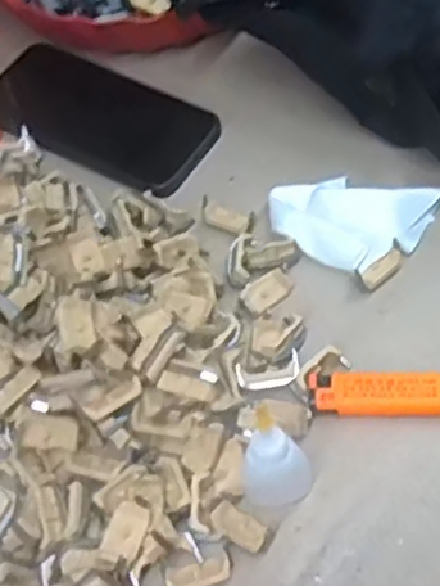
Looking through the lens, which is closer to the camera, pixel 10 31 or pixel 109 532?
pixel 109 532

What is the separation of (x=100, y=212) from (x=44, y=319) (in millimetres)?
93

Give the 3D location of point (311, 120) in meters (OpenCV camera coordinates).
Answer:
(0.067, -0.125, 0.558)

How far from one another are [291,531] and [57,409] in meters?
0.138

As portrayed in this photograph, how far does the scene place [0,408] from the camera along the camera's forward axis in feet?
1.358

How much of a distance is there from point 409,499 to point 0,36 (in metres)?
0.477

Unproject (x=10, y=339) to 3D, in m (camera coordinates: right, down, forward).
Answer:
(-0.107, 0.026, 0.409)

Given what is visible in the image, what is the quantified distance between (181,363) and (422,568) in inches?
6.45

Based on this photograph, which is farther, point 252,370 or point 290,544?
point 252,370

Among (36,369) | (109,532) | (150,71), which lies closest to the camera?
(109,532)

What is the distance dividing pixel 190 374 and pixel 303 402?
0.218 ft

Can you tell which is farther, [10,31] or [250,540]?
[10,31]

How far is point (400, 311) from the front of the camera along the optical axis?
17.63 inches

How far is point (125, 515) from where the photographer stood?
1.225 feet

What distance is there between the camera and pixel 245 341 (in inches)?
17.20

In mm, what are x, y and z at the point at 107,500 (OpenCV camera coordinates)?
(-56, 105, 384)

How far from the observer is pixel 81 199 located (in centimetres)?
49.3

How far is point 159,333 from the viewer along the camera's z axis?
40.3 cm

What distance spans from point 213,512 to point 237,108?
31.4 cm

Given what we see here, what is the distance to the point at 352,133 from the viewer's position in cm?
54.4

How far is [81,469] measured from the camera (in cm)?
40.6

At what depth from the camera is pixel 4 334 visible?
1.339 feet

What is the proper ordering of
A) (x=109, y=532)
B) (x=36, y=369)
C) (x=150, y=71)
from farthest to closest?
(x=150, y=71) → (x=36, y=369) → (x=109, y=532)
